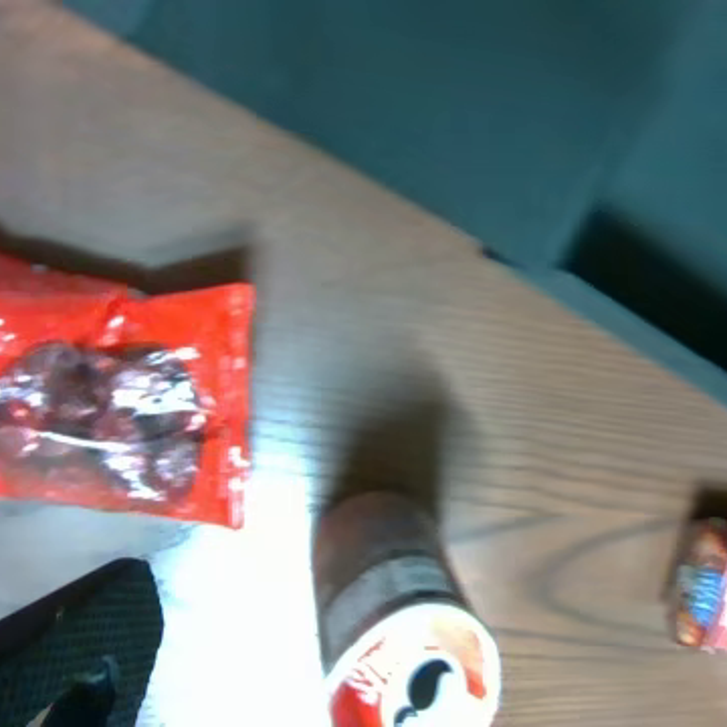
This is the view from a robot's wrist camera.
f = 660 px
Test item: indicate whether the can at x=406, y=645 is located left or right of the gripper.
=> Left
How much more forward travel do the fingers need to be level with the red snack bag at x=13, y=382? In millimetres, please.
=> Approximately 135 millimetres
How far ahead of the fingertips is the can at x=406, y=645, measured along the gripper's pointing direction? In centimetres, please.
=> Approximately 11.0 centimetres
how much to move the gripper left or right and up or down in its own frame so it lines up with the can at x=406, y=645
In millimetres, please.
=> 18 millimetres to the left / 139 millimetres down
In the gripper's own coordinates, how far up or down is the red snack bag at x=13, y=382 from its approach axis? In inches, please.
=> 1.4 inches down
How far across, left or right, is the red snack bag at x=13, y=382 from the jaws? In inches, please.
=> 6.2 inches to the left
